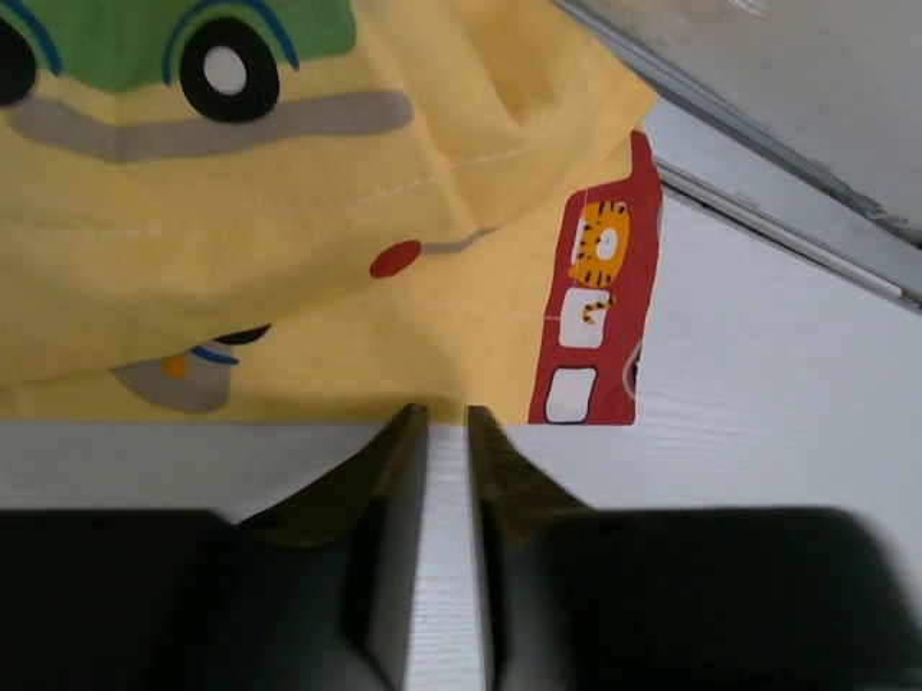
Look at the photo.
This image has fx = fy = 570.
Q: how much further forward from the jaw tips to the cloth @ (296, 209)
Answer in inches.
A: 0.3 inches
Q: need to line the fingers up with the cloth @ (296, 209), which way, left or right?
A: left
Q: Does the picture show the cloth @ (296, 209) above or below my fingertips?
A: above
